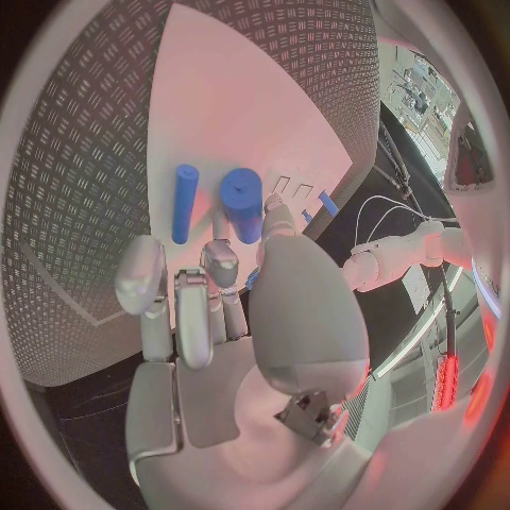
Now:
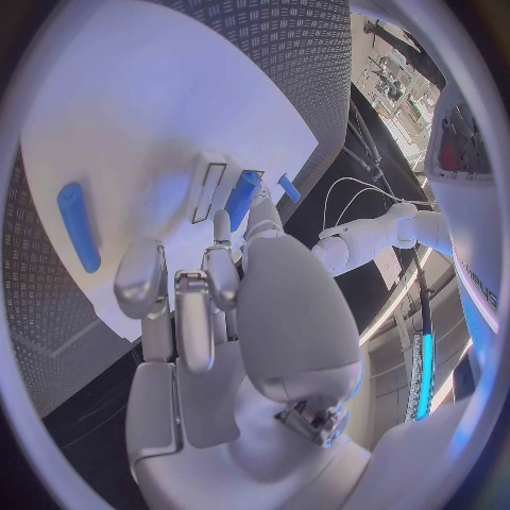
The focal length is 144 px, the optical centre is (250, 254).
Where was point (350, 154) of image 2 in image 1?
[380, 172]
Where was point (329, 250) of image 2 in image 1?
[361, 265]
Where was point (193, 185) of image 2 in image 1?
[262, 189]
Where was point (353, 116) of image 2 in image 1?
[382, 134]
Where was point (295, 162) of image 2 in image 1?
[333, 178]
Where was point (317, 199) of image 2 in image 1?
[348, 216]
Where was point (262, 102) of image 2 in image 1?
[314, 130]
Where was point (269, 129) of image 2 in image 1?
[316, 150]
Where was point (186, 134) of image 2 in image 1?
[265, 149]
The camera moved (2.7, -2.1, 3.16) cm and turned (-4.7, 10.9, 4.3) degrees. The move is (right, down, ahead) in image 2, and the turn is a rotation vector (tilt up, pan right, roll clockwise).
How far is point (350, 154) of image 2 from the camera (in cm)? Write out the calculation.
Same point in image 1: (380, 172)
Lens distortion: too large to triangulate
Depth by eye ≈ 52.9 cm
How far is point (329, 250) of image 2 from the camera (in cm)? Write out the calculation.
Same point in image 1: (361, 265)
Lens distortion: too large to triangulate
Depth by eye ≈ 33.3 cm
